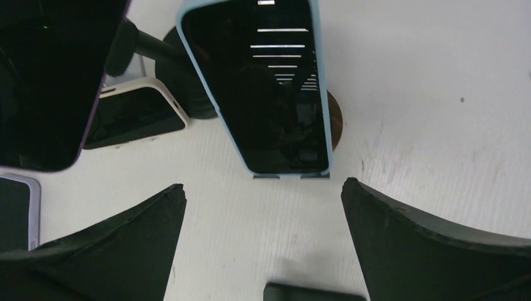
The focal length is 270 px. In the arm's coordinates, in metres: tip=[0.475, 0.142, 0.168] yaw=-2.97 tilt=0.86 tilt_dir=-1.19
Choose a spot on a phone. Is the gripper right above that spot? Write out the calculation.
Phone: at (251, 40)
Going straight down, the gripper lands at: (288, 169)
Error right in the image ≈ -0.007 m
Error up in the image ≈ 0.078 m
Image right, in the arm's axes = (cos(yaw), sin(yaw)) = (cos(-2.97), sin(-2.97)) = (-0.985, -0.171)
Image up, in the arm's axes = (-sin(yaw), cos(yaw)) = (0.171, -0.985)
Move = error right × image right + error up × image up = -0.007 × (-0.985, -0.171) + 0.078 × (0.171, -0.985) = (0.020, -0.076) m
Goal = tip + move = (0.475, 0.142) + (0.020, -0.076) = (0.495, 0.066) m
Length of the move = √(0.020² + (-0.076)²) = 0.079 m
Lined up (within 0.02 m)? 0.079 ≥ 0.02, so no
